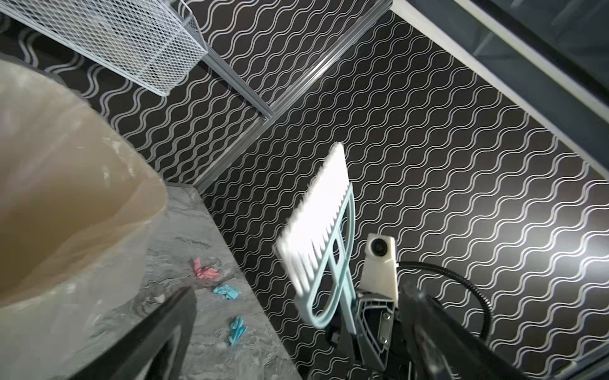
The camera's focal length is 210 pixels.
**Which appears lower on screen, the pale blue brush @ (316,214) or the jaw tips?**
The jaw tips.

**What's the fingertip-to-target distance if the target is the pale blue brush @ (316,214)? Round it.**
Roughly 5 centimeters.

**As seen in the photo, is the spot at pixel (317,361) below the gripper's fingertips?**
Yes.

